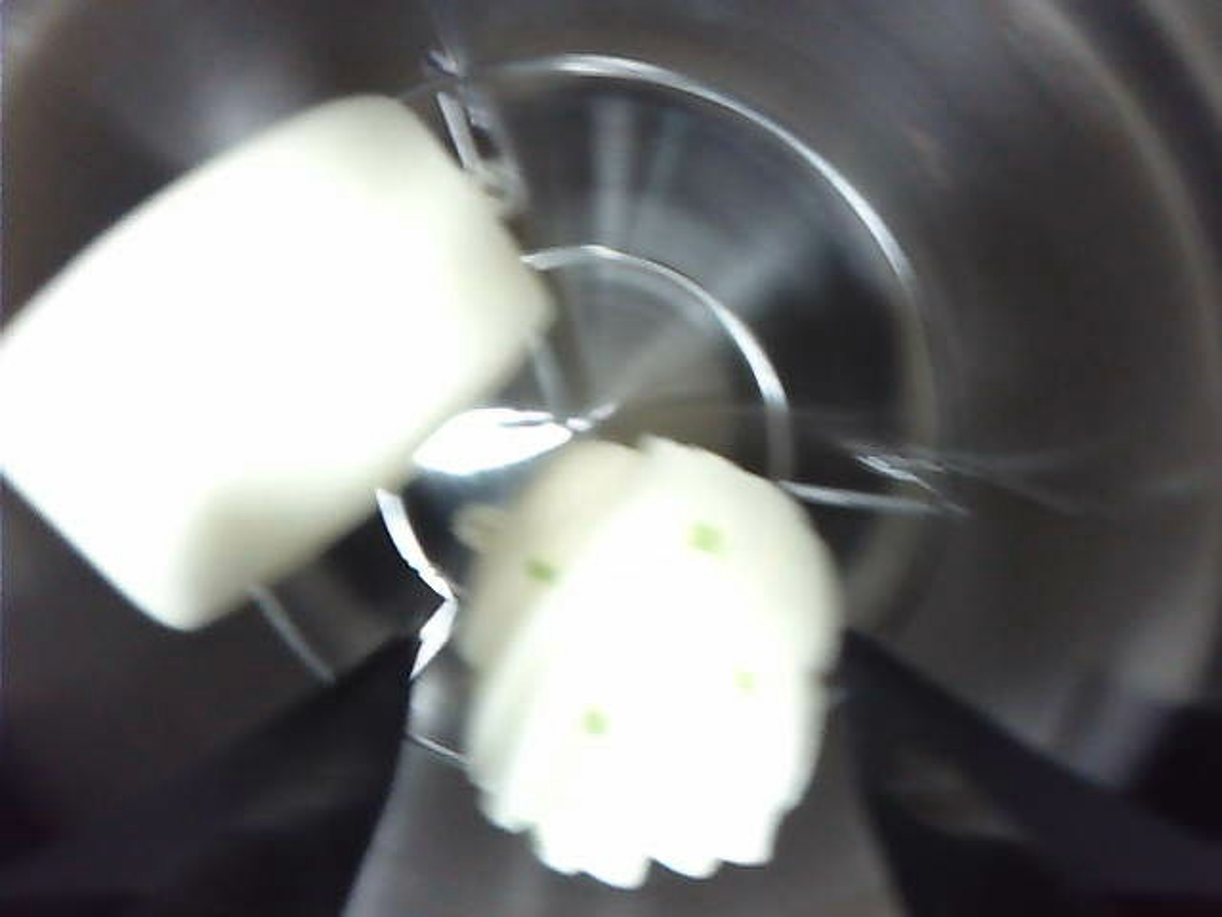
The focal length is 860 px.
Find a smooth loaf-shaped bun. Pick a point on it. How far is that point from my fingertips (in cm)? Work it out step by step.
Where the fingertips would meet: at (633, 662), depth ≈ 12.3 cm
Smooth loaf-shaped bun: at (239, 363), depth ≈ 8.9 cm
Ahead = object depth − fingertip depth = 8.9 − 12.3 = -3.4 cm
Right of the fingertips ≈ -4.1 cm
Down from the fingertips ≈ -3.9 cm
Total distance = √(ahead² + right² + down²) = √((-3.4)² + (-4.1)² + (-3.9)²) = 6.6 cm
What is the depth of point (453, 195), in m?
0.10
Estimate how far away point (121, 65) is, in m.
0.11
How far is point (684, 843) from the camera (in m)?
0.11
